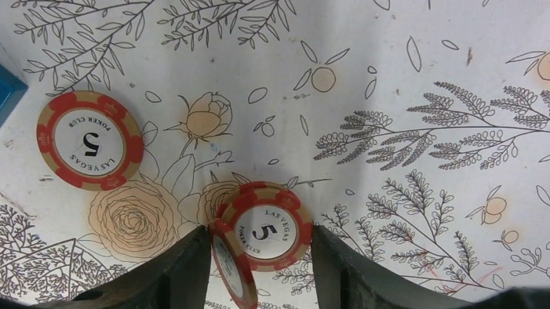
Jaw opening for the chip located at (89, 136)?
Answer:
The width of the chip located at (89, 136) is 4.0 cm.
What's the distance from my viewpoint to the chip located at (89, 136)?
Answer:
The chip located at (89, 136) has a depth from the camera of 13.0 cm.
